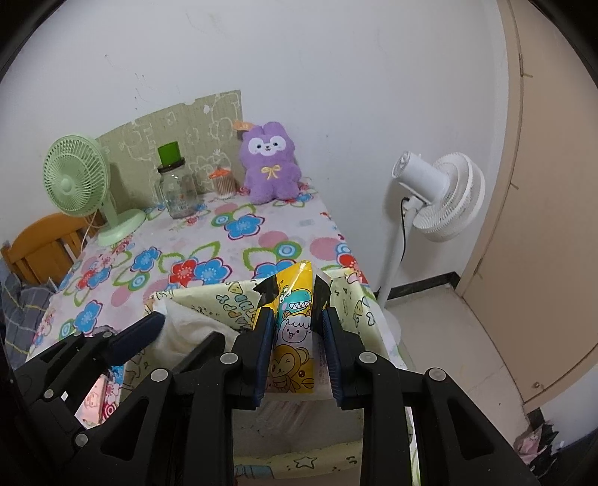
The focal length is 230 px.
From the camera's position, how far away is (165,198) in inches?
18.98

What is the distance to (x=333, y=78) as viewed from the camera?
0.487m

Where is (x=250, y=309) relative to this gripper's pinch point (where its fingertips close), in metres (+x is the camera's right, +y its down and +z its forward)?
(-0.044, 0.013, 0.080)

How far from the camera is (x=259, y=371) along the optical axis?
74 mm

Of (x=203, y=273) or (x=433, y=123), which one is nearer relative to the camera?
(x=203, y=273)

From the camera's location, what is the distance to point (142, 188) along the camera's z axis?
578 mm

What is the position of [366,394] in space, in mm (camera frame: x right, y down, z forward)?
(23, 46, 65)

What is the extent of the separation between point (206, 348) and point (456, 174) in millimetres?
680

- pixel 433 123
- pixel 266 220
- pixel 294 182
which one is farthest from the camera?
pixel 433 123

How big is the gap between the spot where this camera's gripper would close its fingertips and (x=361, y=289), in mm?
74

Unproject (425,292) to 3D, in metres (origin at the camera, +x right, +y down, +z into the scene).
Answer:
(0.750, 0.212, 1.182)

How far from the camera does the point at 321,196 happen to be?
28.09 inches

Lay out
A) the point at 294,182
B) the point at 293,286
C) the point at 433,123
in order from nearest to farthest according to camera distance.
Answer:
the point at 293,286 → the point at 294,182 → the point at 433,123

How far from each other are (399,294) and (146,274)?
1.174m

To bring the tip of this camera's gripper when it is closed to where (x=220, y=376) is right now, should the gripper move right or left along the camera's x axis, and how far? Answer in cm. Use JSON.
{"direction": "left", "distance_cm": 2.7}

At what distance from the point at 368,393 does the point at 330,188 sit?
0.694m

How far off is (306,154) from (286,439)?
65.3 centimetres

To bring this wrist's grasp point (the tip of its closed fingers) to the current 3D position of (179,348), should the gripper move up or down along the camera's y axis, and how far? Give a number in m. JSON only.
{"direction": "down", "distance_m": 0.033}

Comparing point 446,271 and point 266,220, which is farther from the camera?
point 446,271

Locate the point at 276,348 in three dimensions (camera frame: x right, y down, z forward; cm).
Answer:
(-1.0, 4.4, 10.3)

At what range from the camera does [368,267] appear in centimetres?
95.2

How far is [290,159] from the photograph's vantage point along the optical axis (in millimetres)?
526

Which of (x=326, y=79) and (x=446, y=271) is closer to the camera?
(x=326, y=79)

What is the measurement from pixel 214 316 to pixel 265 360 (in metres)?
0.140

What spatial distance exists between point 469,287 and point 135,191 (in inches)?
62.57

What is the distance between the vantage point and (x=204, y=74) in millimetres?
424

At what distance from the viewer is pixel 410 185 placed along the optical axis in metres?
0.559
